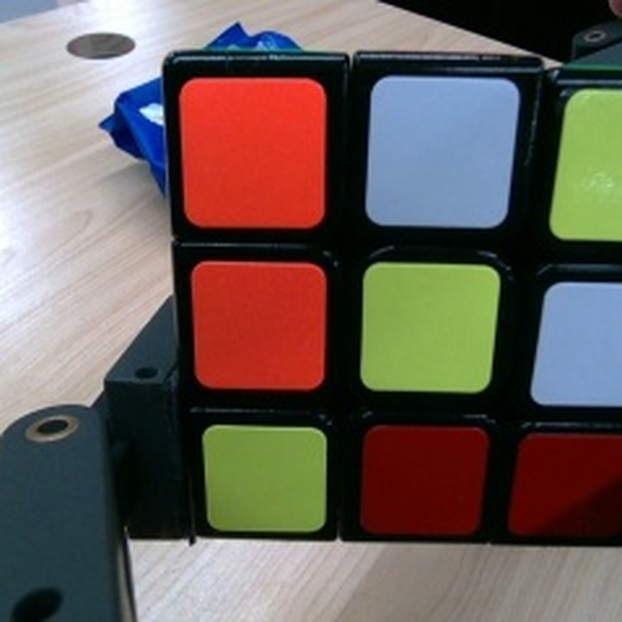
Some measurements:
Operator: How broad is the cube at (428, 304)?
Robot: 16 millimetres.
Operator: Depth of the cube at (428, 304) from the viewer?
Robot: 68 millimetres.
